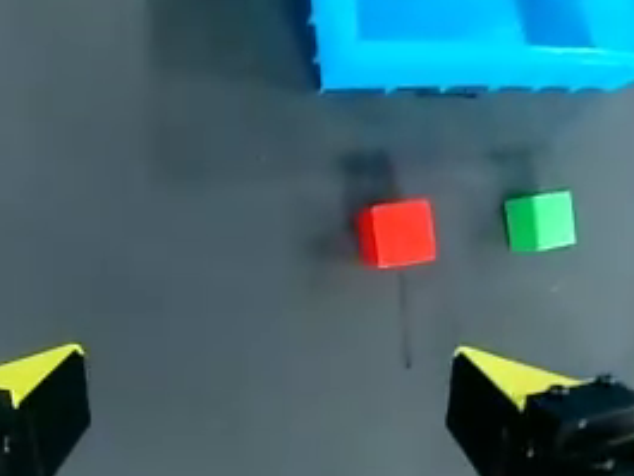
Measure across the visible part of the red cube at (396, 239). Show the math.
Real span ≈ 3.2 cm
Edge pixels: (391, 202), (401, 269)
Span in pixels = √((401 − 391)² + (269 − 202)²) = 68 px
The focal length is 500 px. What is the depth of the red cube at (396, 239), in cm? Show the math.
Distance from the camera = focal length × real span ÷ span in pixels = 500 × 3.2 ÷ 68 = 23.5 cm
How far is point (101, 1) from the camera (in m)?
0.263
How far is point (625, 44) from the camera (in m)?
0.263
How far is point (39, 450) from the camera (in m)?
0.077
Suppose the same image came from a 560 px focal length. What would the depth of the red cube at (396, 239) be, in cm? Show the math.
Distance from the camera = focal length × real span ÷ span in pixels = 560 × 3.2 ÷ 68 = 26.4 cm
